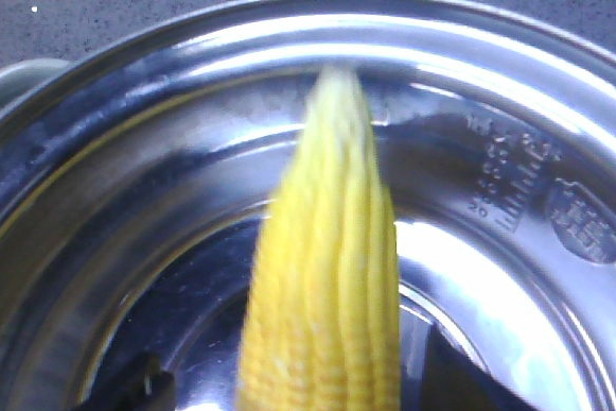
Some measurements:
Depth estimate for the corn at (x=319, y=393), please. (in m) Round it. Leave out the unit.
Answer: 0.11
